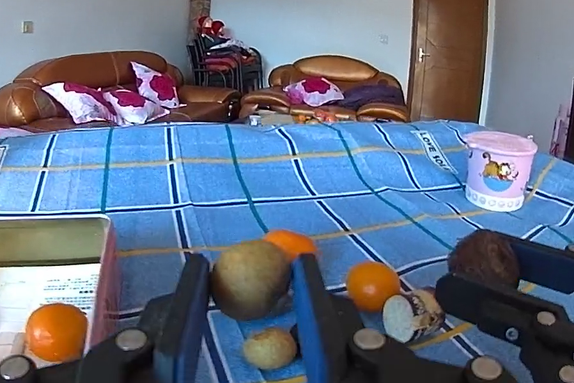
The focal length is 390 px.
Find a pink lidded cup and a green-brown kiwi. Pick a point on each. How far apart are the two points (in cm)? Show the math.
Pink lidded cup: at (498, 171), depth ≈ 40.4 cm
Green-brown kiwi: at (250, 288), depth ≈ 11.3 cm
Gap across the image ≈ 30.2 cm
Depth gap = 40.4 − 11.3 = 29.1 cm
Distance = √(gap across the image² + depth gap²) = √(30.2² + 29.1²) = 41.9 cm
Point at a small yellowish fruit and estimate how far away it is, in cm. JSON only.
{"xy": [270, 347], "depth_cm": 19.7}
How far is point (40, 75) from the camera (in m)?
2.319
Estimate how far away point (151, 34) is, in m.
3.754
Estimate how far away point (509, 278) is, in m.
0.134
